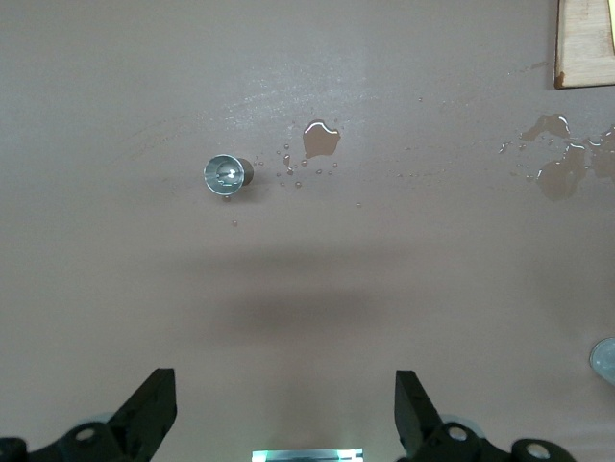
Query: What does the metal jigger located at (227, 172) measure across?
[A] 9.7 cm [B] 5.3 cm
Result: [B]
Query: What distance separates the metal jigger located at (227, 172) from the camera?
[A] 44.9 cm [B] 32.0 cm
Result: [A]
